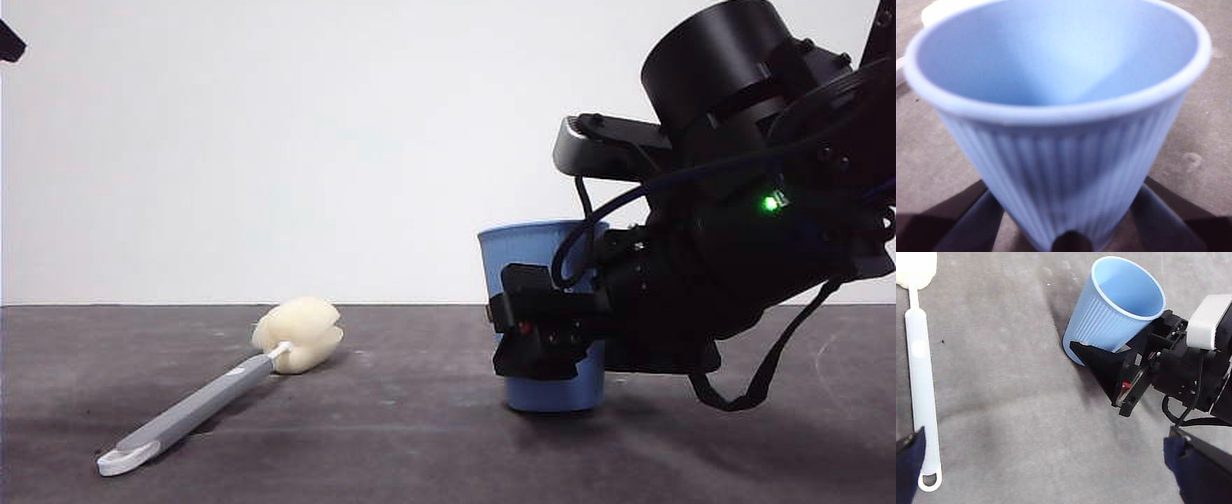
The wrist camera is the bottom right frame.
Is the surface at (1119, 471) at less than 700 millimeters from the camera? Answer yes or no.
yes
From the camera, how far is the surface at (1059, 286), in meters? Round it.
0.47
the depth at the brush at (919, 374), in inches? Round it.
12
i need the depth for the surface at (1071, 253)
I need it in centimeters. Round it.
52
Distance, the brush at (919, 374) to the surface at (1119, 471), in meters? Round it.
0.23
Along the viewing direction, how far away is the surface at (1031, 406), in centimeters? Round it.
37
